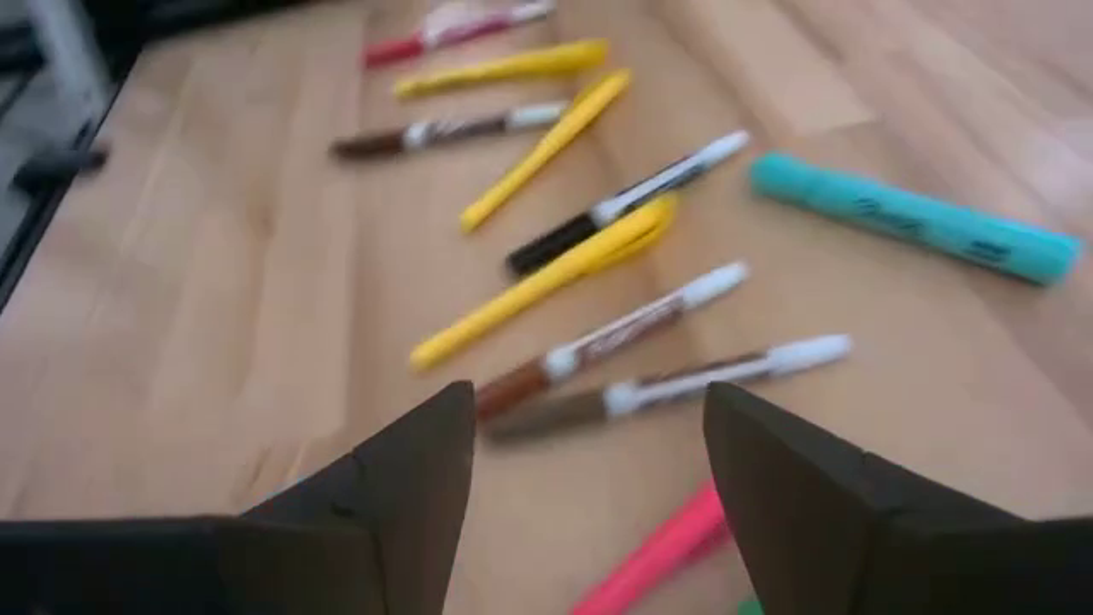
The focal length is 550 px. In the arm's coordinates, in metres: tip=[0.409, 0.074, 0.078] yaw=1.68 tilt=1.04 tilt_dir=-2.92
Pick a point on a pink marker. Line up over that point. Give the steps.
Pink marker: pixel (680, 540)
Where the gripper would land: (624, 536)
Gap right in the picture ≈ 0.017 m
Gap up in the picture ≈ -0.004 m
Picture right, in the arm's axes = (cos(yaw), sin(yaw)) = (cos(1.68), sin(1.68)) = (-0.109, 0.994)
Picture up, in the arm's axes = (-sin(yaw), cos(yaw)) = (-0.994, -0.109)
Move = gap right × picture right + gap up × picture up = 0.017 × (-0.109, 0.994) + (-0.004) × (-0.994, -0.109) = (0.002, 0.017) m
Target = tip + move = (0.409, 0.074) + (0.002, 0.017) = (0.411, 0.091) m
Length of the move = √(0.002² + 0.017²) = 0.017 m
Lined up to begin with (within 0.02 m)? 0.017 < 0.02, so yes
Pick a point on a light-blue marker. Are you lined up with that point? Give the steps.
Light-blue marker: pixel (1011, 246)
Where the gripper would land: (624, 536)
Gap right in the picture ≈ 0.154 m
Gap up in the picture ≈ 0.093 m
Picture right, in the arm's axes = (cos(yaw), sin(yaw)) = (cos(1.68), sin(1.68)) = (-0.109, 0.994)
Picture up, in the arm's axes = (-sin(yaw), cos(yaw)) = (-0.994, -0.109)
Move = gap right × picture right + gap up × picture up = 0.154 × (-0.109, 0.994) + 0.093 × (-0.994, -0.109) = (-0.109, 0.143) m
Target = tip + move = (0.409, 0.074) + (-0.109, 0.143) = (0.300, 0.217) m
Length of the move = √((-0.109)² + 0.143²) = 0.180 m
Lined up (within 0.02 m)? 0.180 ≥ 0.02, so no
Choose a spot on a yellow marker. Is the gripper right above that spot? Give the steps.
Yellow marker: pixel (639, 228)
Where the gripper would land: (624, 536)
Gap right in the picture ≈ 0.019 m
Gap up in the picture ≈ 0.126 m
Picture right, in the arm's axes = (cos(yaw), sin(yaw)) = (cos(1.68), sin(1.68)) = (-0.109, 0.994)
Picture up, in the arm's axes = (-sin(yaw), cos(yaw)) = (-0.994, -0.109)
Move = gap right × picture right + gap up × picture up = 0.019 × (-0.109, 0.994) + 0.126 × (-0.994, -0.109) = (-0.127, 0.005) m
Target = tip + move = (0.409, 0.074) + (-0.127, 0.005) = (0.282, 0.079) m
Length of the move = √((-0.127)² + 0.005²) = 0.127 m
Lined up (within 0.02 m)? 0.127 ≥ 0.02, so no
